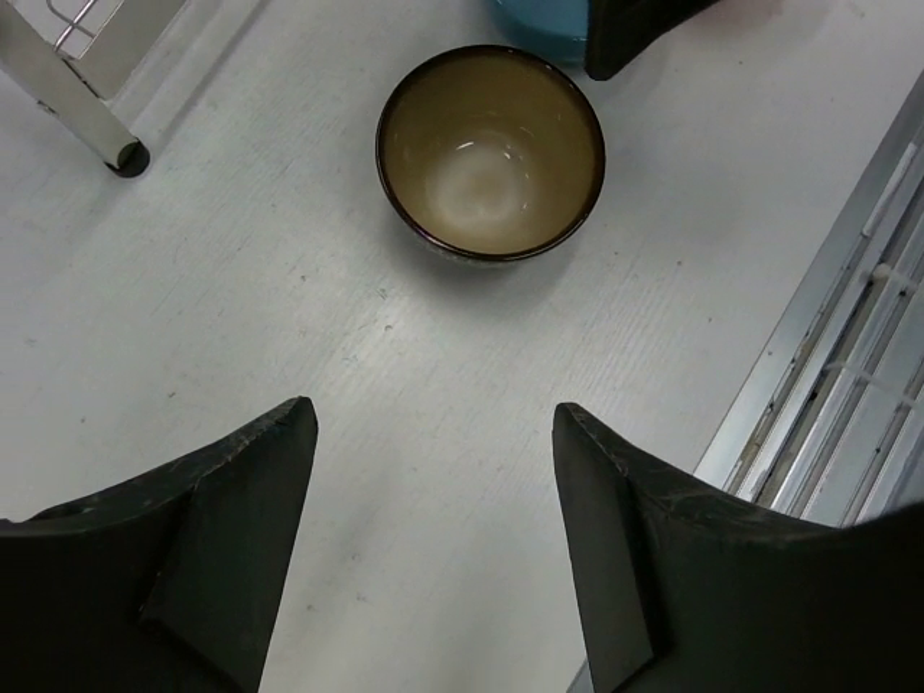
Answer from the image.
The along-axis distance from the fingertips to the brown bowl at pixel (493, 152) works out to 8.3 inches.
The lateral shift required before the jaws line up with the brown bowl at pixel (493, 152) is 1.1 inches to the right.
